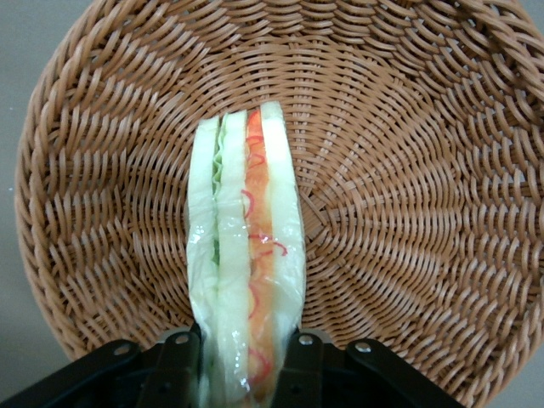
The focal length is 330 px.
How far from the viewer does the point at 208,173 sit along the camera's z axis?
0.497 ft

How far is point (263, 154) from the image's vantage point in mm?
152

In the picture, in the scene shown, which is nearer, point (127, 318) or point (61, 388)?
point (61, 388)

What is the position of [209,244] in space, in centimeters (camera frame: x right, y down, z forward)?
(-2.7, 1.5, 13.8)

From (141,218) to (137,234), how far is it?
0.039 feet

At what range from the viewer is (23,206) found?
171mm

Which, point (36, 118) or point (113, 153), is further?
point (113, 153)

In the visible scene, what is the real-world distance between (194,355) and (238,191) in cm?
6.8

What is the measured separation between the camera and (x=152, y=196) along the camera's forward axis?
213 millimetres

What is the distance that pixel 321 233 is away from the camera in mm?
213

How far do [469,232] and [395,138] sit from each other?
0.078 meters

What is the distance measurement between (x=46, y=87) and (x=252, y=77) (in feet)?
0.350

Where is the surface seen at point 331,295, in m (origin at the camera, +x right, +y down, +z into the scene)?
(0.039, 0.058, 0.221)

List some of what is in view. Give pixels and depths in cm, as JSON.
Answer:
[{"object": "basket", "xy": [408, 169], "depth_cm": 20.3}]

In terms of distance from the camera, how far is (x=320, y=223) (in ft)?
0.697

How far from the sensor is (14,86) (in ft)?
0.688

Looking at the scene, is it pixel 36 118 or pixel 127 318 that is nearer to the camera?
pixel 36 118

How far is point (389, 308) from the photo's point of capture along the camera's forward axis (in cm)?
22.2
